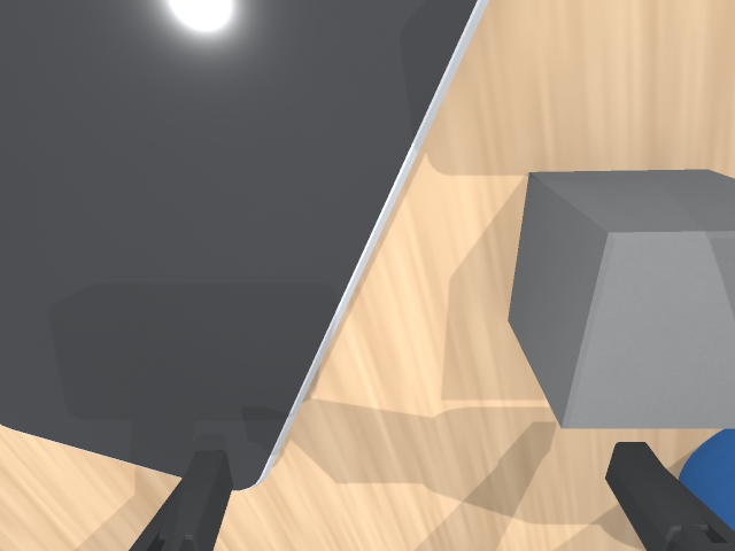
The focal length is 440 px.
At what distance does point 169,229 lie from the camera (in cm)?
8.9

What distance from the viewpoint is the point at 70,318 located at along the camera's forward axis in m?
0.10

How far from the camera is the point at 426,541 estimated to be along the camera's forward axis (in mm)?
146

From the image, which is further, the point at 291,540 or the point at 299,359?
the point at 291,540

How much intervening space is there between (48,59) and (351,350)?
0.08 m

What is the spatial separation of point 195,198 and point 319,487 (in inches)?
3.79

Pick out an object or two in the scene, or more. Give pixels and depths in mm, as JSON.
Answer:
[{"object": "cube", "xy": [629, 297], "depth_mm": 63}, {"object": "phone", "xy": [198, 208], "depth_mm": 87}]

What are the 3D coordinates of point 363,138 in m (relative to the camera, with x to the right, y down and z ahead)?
(-0.001, -0.025, 0.081)

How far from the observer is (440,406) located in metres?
0.12

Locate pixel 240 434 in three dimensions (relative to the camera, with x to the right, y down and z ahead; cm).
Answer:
(-3.3, 4.2, 11.5)

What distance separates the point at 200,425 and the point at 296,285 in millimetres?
50

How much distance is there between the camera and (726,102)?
0.277ft

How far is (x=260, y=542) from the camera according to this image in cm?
14.8

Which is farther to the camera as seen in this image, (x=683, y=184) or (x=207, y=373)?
(x=207, y=373)

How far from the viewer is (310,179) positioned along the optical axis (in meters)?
0.08

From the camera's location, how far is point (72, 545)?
0.15 meters

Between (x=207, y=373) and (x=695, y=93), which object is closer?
(x=695, y=93)
